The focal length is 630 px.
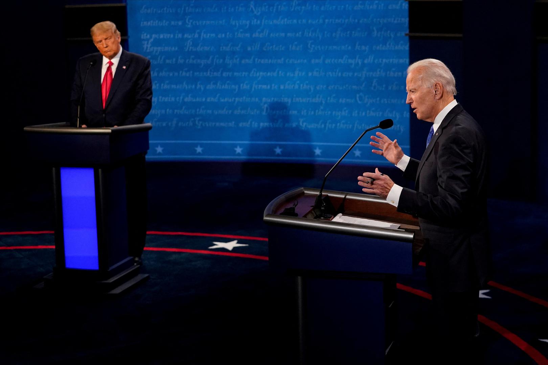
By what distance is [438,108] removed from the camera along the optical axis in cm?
244

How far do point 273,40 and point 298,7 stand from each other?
50 cm

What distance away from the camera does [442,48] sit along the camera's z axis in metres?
6.74

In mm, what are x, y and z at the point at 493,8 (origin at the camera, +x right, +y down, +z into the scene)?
(2188, -1739, 6324)

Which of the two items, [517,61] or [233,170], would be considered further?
[233,170]

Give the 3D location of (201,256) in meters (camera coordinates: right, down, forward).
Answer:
(-0.55, 0.56, 4.81)

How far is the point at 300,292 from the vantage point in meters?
2.45

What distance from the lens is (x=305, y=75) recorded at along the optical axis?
775 cm

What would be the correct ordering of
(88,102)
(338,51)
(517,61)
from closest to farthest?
1. (88,102)
2. (517,61)
3. (338,51)

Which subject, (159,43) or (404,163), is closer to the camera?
(404,163)

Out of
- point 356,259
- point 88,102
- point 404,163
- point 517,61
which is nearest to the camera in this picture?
point 356,259

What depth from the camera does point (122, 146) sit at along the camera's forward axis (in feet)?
12.9

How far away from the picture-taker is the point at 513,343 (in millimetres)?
3254

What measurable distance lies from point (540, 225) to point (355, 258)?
3866 millimetres

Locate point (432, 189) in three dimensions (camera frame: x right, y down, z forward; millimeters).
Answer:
(598, 27, 2391)

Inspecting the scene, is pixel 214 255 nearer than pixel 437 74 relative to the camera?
No

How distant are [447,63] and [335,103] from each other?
4.96ft

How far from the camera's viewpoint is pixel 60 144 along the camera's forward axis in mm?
3822

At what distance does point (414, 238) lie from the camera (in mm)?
2242

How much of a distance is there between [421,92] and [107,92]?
97.6 inches

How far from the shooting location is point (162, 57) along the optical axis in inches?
320

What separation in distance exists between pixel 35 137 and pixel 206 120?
14.5ft

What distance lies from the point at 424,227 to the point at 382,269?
0.32 m
